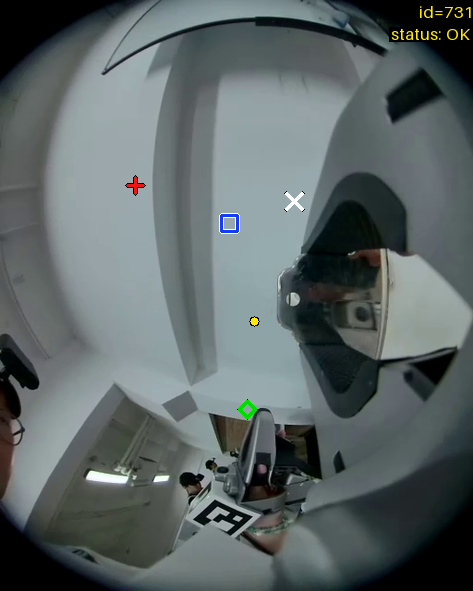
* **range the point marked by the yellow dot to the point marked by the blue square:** 49.1 cm.
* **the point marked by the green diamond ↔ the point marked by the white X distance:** 123.3 cm.
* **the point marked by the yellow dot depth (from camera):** 71.8 cm.
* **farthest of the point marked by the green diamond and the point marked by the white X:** The point marked by the green diamond.
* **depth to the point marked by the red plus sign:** 37.6 cm.
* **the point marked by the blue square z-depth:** 54.3 cm.
